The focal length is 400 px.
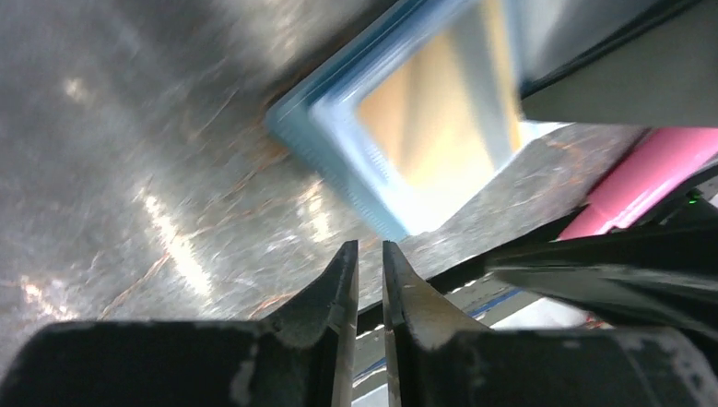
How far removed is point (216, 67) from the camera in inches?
4.13

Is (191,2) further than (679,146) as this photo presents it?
No

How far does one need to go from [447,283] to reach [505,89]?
168 millimetres

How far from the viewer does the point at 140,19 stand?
9.0 cm

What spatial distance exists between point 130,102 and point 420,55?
0.256 feet

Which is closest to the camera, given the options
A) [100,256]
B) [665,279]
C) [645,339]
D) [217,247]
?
[645,339]

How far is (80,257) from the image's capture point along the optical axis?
127mm

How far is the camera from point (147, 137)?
110 millimetres

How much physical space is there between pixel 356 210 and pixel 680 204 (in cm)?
35.5

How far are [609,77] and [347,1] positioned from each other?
93 mm

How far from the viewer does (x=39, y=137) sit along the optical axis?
0.10m

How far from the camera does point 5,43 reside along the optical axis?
84mm

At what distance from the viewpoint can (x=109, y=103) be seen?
0.10 m

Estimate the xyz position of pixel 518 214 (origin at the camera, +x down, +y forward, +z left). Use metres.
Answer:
(0.007, 0.249, -0.101)

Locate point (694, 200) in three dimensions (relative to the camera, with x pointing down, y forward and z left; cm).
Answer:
(-0.3, 35.7, -31.4)

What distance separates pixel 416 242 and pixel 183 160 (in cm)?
13.1

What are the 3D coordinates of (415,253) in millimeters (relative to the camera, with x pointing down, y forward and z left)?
(28, 222, -32)

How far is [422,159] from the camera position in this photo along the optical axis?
0.470ft

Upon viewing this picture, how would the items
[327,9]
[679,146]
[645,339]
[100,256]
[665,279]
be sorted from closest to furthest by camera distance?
[645,339]
[665,279]
[327,9]
[100,256]
[679,146]

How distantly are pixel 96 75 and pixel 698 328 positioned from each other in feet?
0.53

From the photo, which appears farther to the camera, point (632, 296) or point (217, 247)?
point (217, 247)

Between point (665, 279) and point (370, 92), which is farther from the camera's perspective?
point (370, 92)

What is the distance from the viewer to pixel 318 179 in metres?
0.15
